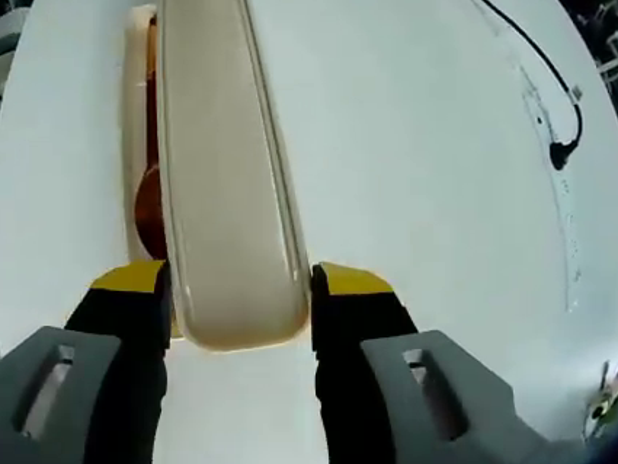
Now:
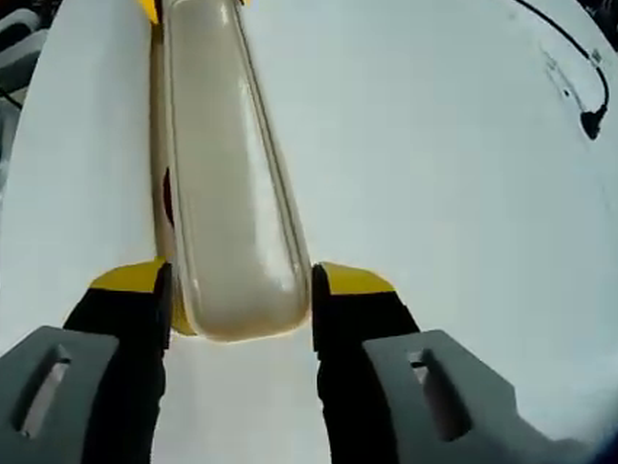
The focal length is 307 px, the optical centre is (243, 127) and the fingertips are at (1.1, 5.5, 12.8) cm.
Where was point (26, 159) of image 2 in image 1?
[9, 160]
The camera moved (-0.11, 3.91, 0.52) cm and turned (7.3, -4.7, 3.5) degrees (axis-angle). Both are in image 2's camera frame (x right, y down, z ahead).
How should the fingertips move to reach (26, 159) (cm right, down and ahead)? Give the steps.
Same point in image 1: (9, 160)
Lens distortion: too large to triangulate
Depth ≈ 18.8 cm
Right of the camera ≈ -16.3 cm
Down from the camera ≈ 2.4 cm
From the fingertips = (right, down, depth) - fingertips = (-16.3, 2.4, 18.8) - (1.1, 5.5, 12.8) = (-17.4, -3.1, 6.0) cm
Between the fingers? no
